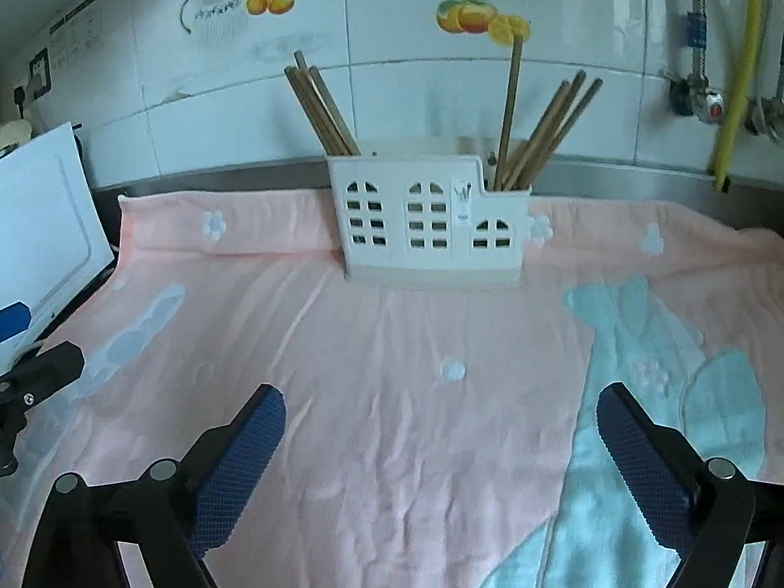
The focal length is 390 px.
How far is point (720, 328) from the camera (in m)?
0.331
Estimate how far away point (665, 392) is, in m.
0.278
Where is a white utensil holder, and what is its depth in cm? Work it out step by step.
Location: (419, 222)
Endpoints: (338, 221), (526, 221)
Size in pixels = 526 - 338 = 188 px
True size ≈ 18.6 cm
Depth = focal length · true size / size in pixels = 390 · 18.6 / 188 = 38.6 cm
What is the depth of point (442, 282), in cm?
40.6
